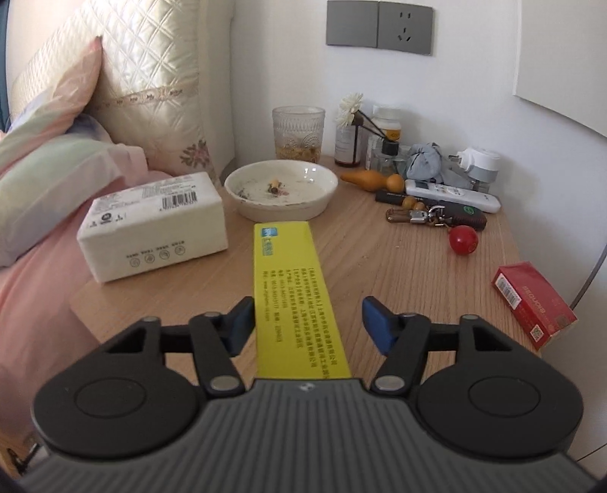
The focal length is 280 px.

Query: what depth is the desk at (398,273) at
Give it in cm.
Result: 24 centimeters
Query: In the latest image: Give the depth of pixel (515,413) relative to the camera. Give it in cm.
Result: 4 centimeters
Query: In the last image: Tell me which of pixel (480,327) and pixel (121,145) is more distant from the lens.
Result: pixel (121,145)
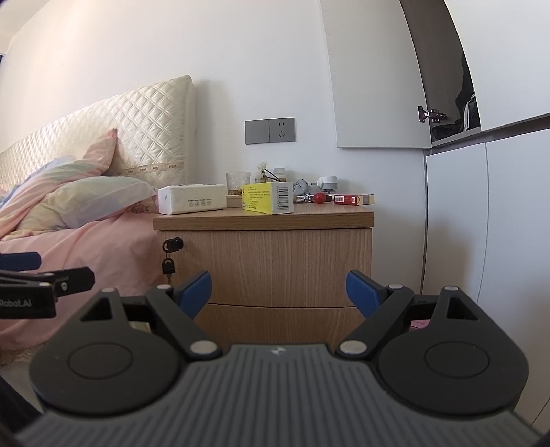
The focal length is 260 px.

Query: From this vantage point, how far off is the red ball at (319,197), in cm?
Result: 64 centimeters
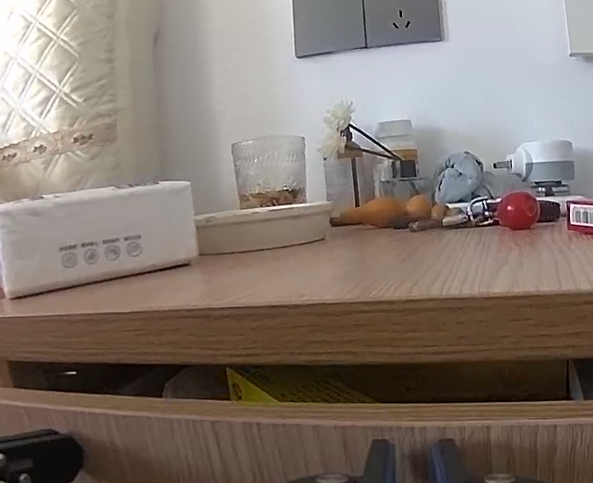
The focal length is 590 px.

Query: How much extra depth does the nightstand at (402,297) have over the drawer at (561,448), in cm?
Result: 8 centimeters
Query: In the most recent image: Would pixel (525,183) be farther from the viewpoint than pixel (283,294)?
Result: yes
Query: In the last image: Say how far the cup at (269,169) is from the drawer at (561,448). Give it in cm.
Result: 49 centimeters
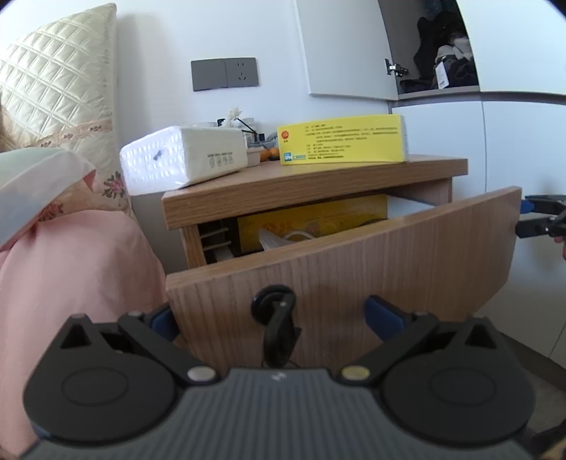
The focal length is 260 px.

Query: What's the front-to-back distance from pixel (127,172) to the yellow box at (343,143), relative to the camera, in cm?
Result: 5 centimeters
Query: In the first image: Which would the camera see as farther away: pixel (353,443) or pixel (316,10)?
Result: pixel (316,10)
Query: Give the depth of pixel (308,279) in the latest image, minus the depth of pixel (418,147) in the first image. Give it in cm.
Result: -24 centimeters
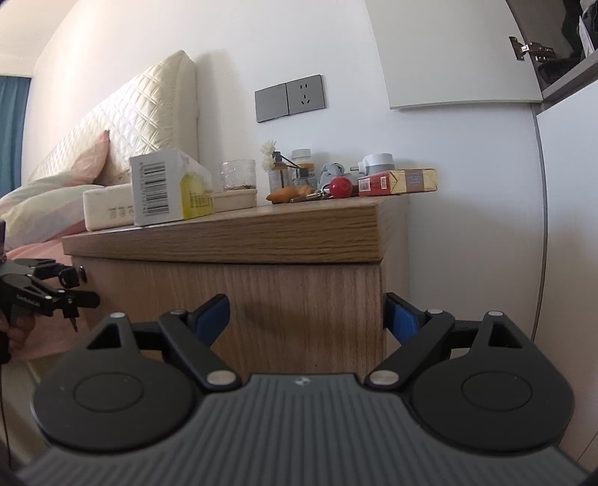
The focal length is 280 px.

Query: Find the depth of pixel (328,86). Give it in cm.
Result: 56 centimeters
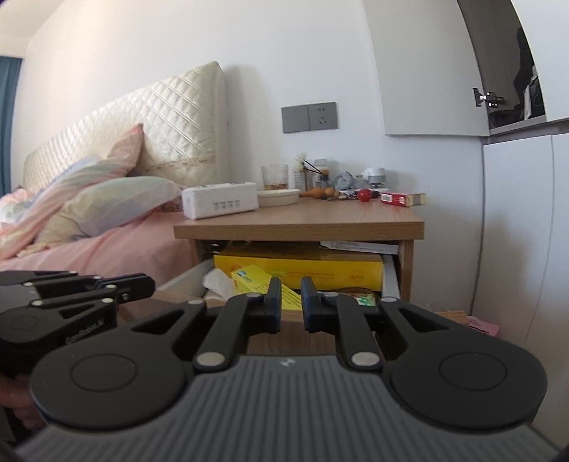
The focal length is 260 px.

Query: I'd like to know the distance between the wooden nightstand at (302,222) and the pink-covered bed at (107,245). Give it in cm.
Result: 36 centimeters
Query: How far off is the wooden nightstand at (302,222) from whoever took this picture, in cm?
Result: 37 centimeters
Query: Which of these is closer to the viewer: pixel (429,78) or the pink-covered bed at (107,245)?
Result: the pink-covered bed at (107,245)
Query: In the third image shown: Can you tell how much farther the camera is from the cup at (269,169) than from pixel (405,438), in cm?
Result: 45 centimeters
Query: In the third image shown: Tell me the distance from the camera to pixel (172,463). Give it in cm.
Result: 18 centimeters
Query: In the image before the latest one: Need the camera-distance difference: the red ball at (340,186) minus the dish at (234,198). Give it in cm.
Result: -7 centimeters
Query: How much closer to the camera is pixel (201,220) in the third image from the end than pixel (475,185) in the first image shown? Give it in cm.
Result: 18 centimeters
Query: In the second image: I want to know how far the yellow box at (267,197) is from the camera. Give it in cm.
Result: 42 centimeters
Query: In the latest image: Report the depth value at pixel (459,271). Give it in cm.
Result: 73 centimeters
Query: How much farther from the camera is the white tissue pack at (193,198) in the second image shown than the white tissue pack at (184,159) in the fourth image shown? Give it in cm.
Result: 30 centimeters
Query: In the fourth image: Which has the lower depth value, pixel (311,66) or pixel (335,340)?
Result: pixel (335,340)
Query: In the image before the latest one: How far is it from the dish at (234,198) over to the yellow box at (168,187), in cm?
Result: 25 centimeters
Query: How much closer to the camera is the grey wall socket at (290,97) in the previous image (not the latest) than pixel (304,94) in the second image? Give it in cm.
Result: 23 centimeters
